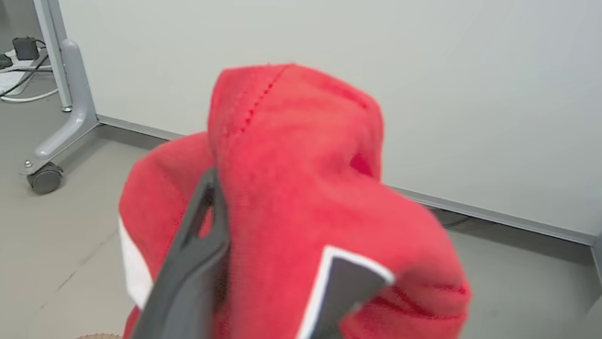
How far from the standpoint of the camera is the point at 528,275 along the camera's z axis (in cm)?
74.9

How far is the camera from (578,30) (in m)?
0.553

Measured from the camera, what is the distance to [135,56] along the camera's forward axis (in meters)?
0.776

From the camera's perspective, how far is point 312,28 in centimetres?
64.7

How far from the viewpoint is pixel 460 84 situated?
2.084ft

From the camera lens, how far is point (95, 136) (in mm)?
967

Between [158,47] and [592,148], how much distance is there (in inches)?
26.19

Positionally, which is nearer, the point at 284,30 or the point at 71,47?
the point at 284,30

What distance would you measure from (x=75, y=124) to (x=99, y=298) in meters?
0.389

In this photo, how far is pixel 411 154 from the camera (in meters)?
0.725

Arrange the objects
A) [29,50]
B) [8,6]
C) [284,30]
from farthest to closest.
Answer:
[8,6], [29,50], [284,30]

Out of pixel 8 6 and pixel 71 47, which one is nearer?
pixel 71 47

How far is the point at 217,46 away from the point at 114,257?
1.262 ft

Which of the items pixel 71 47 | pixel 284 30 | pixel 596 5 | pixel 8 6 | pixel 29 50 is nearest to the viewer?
pixel 596 5

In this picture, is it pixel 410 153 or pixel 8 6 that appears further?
pixel 8 6

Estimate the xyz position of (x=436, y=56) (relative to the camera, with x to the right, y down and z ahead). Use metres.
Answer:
(0.178, -0.151, 0.620)

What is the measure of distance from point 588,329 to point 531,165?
0.863 ft

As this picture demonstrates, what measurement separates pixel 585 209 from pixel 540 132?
14.5 centimetres

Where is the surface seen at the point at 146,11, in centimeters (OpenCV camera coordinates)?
(-25.7, -26.4, 71.5)

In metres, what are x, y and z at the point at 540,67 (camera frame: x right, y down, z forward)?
(0.295, -0.127, 0.591)

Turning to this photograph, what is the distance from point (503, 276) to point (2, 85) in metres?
1.234

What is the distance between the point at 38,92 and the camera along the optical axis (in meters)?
1.104

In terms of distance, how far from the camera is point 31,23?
1493mm
